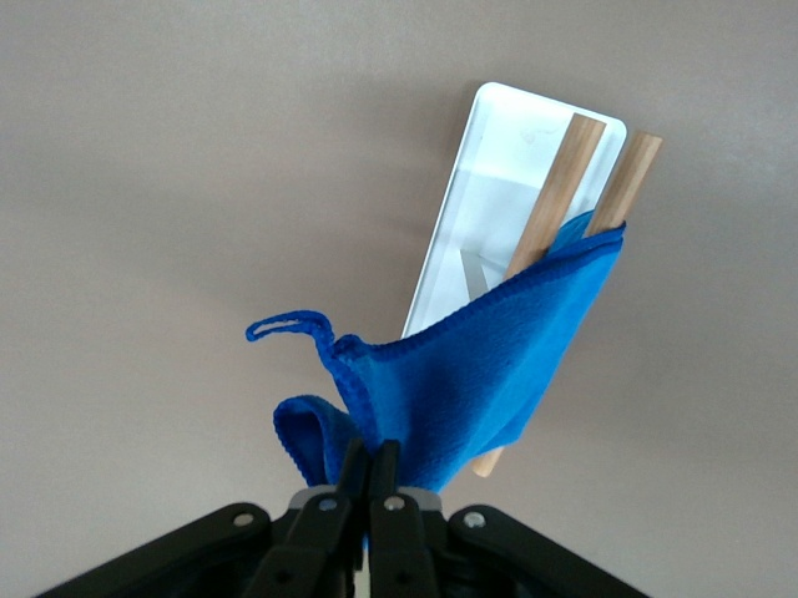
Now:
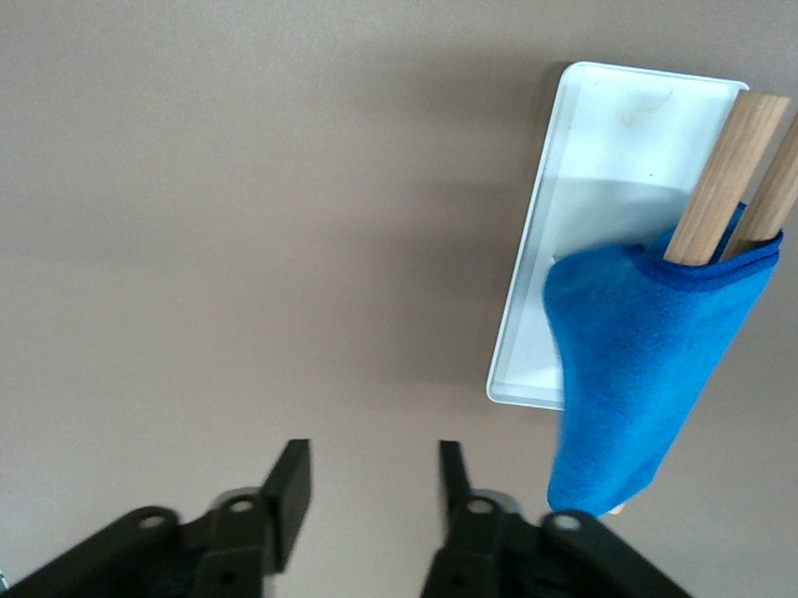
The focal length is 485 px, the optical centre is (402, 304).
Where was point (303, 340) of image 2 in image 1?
[235, 298]
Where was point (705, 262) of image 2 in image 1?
[547, 245]
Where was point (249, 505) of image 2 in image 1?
on the gripper
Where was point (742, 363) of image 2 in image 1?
[615, 361]
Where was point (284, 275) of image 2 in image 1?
[224, 236]
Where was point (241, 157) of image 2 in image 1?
[195, 123]
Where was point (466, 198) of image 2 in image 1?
[391, 186]
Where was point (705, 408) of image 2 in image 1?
[583, 399]
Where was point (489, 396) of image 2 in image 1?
hidden
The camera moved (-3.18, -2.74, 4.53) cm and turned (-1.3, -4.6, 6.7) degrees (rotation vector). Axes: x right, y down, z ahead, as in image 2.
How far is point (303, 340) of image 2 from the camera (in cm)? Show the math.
In image 1: (235, 298)
Lens distortion: small
Without the rotation = (235, 298) rotated by (1.3, 4.6, -6.7) degrees = (277, 304)
Disparity in y = 304 − 340 = -36 px
Pixels from centre = 304 − 304 = 0 px
Depth = (focal length × move down − pixels from centre × move ahead) ÷ disparity = (485 × (-2.74) − 0 × 4.53) ÷ (-36) = (-1328.9 − 0) ÷ (-36) = -1328.9 ÷ (-36) = 36.9 cm
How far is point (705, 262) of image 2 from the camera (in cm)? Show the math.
In image 1: (547, 245)
Lens distortion: small
Without the rotation = (547, 245) rotated by (1.3, 4.6, -6.7) degrees = (582, 213)
Disparity in x = 582 − 705 = -123 px
Pixels from centre = 582 − 402 = 180 px
Depth = (focal length × move right − pixels from centre × move ahead) ÷ disparity = (485 × (-3.18) − 180 × 4.53) ÷ (-123) = (-1542.3 − 815.4) ÷ (-123) = -2357.7 ÷ (-123) = 19.2 cm
